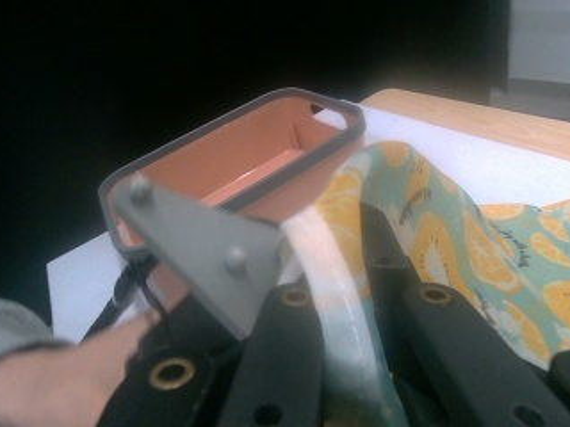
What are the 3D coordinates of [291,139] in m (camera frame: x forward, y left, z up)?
(0.561, -0.010, 0.107)

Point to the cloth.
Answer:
(335,267)

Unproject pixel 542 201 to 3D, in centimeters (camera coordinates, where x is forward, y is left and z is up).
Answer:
(32.7, -22.7, 1.0)

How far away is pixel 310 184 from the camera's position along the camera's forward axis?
1.194 feet

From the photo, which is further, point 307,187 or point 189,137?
point 189,137

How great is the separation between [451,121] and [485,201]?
199 mm

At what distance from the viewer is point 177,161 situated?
50.0cm

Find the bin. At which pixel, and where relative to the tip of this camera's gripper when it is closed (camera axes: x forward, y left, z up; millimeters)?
(243, 152), offset (427, 72, 91)

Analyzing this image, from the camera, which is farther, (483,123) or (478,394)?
(483,123)

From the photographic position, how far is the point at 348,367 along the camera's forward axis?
6.7 cm

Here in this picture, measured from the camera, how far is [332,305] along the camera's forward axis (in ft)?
0.243

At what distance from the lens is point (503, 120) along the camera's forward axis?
0.477 m

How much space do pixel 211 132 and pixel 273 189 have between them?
0.675 ft

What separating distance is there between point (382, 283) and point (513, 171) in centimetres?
36.1

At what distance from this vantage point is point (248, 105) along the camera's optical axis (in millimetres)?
523

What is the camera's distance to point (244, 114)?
1.721 feet

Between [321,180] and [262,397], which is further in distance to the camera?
[321,180]

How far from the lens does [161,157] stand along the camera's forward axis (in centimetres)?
49.0

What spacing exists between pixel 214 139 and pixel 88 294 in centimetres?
23.6
